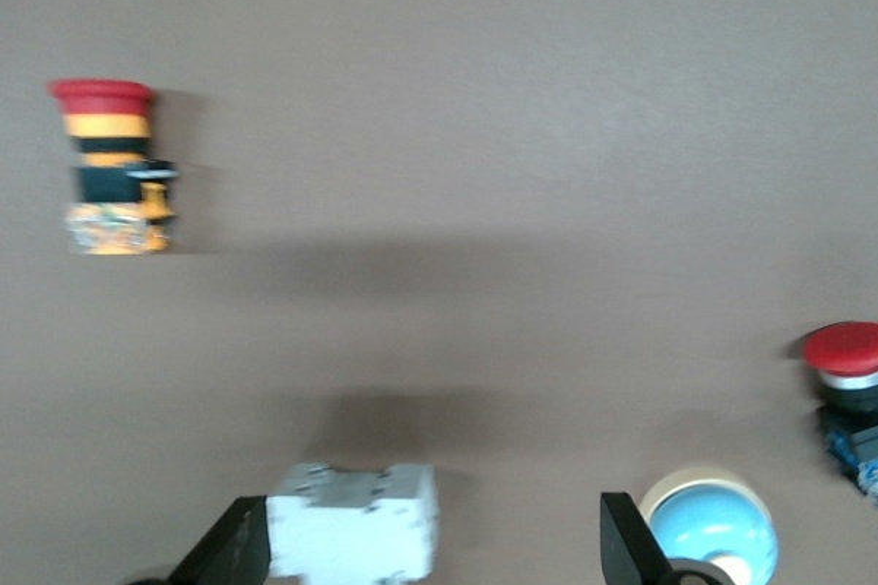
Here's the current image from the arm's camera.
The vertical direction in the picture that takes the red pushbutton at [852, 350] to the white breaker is down.
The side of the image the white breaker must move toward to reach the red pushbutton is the right.
